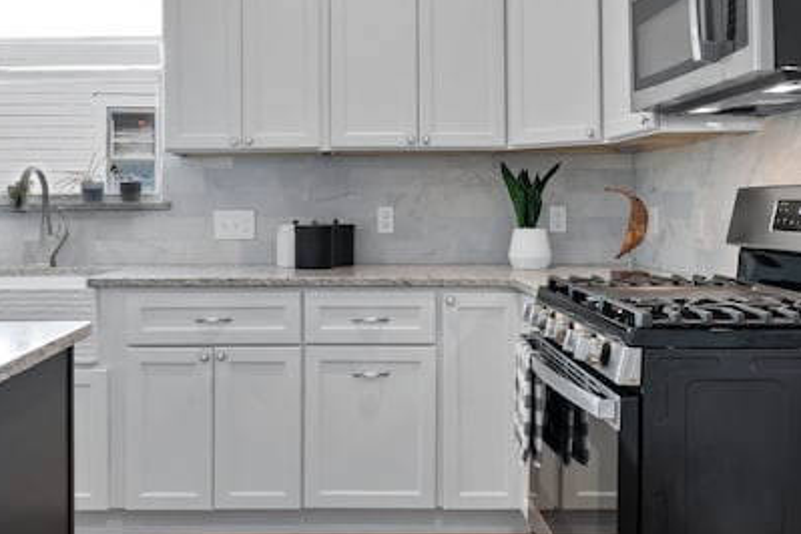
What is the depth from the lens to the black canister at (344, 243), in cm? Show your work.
Edge pixels: (342, 222), (342, 267)
Real size across the view ≈ 18.3 cm
Size in pixels = 267 - 222 = 45 px
Focal length ≈ 870 px
Depth = focal length · real size / size in pixels = 870 · 18.3 / 45 = 353.8 cm
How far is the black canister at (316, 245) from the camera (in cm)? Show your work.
Edge pixels: (314, 222), (314, 269)
Real size across the view ≈ 18.3 cm
Size in pixels = 269 - 222 = 47 px
Depth = focal length · real size / size in pixels = 870 · 18.3 / 47 = 338.7 cm
